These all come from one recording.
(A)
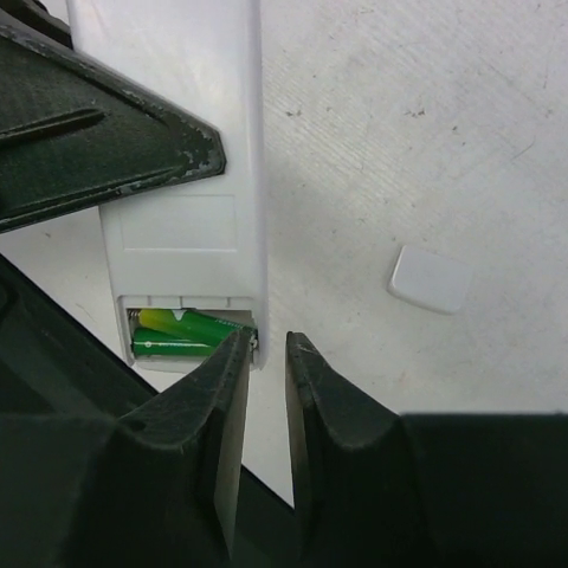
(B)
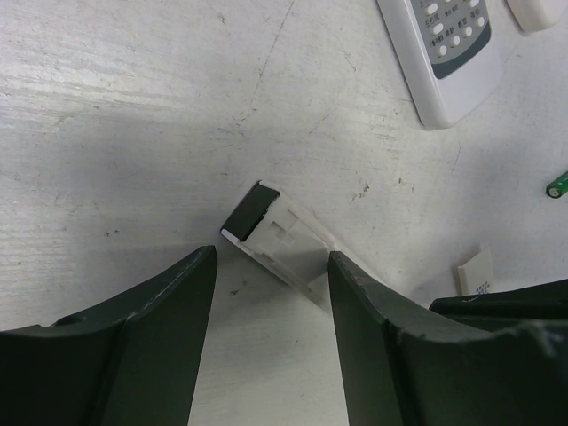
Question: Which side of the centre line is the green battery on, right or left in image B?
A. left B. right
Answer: B. right

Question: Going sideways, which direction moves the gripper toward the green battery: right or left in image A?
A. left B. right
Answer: A. left

